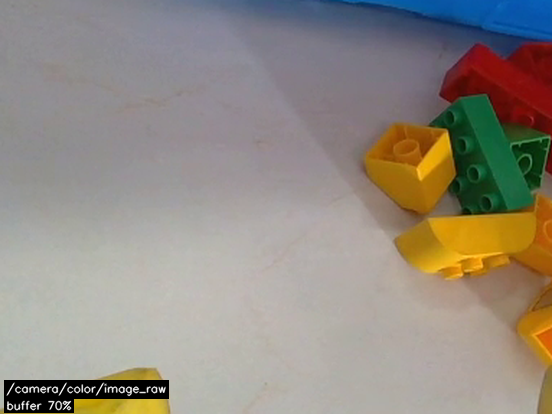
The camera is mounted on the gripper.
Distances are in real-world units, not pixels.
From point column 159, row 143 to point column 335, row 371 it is 0.124 metres.
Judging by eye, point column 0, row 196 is 0.227 metres from the camera.
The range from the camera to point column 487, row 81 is 0.292 metres.
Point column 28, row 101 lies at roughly 0.243 metres from the camera.
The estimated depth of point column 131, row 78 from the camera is 0.261 metres.
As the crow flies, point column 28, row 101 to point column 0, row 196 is 0.043 metres.
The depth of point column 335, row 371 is 0.242 metres.
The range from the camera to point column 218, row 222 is 0.249 metres.
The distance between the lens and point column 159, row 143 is 0.254 metres.
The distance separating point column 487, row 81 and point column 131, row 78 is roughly 0.181 metres.
